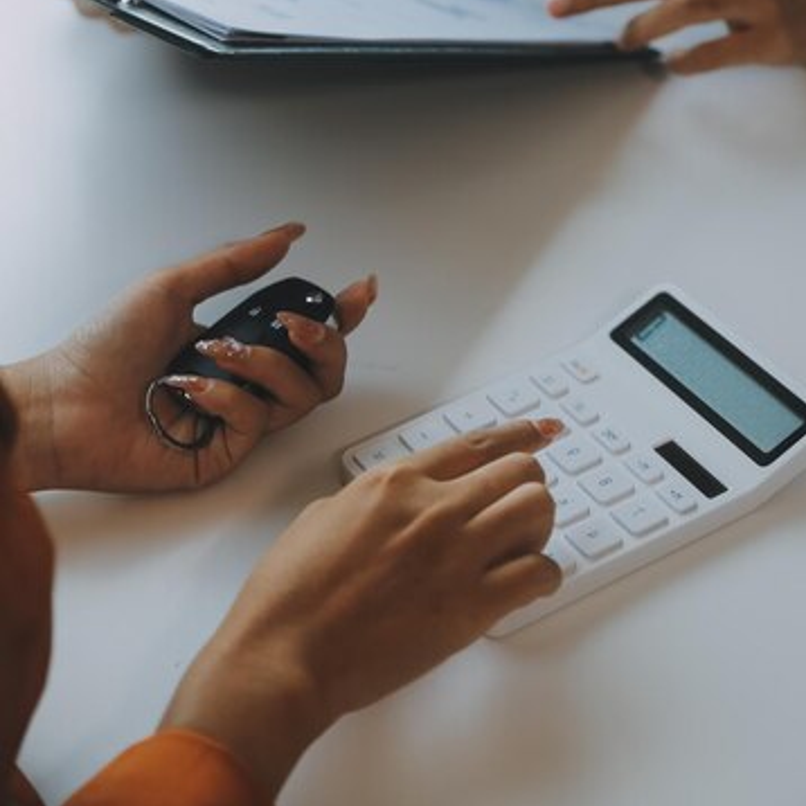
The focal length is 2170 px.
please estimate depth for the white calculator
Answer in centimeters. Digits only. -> 77.8
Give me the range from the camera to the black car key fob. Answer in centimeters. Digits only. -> 80.4
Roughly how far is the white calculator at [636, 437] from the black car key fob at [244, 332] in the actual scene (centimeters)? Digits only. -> 15.0
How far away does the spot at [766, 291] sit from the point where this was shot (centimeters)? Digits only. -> 84.2
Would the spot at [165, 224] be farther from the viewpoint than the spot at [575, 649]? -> yes
